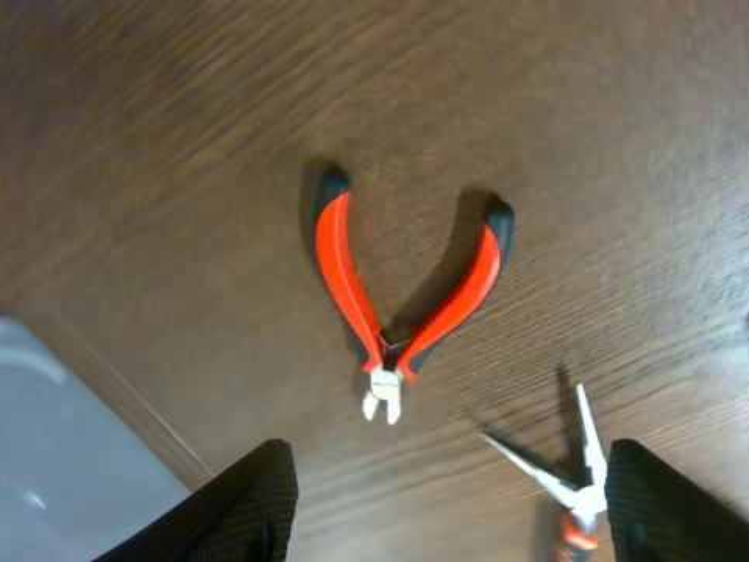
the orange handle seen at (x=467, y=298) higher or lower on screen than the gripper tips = Higher.
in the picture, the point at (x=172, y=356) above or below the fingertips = Above.
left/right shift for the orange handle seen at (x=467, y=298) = Right: 0.9 cm.
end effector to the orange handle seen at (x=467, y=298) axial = 10.1 cm.
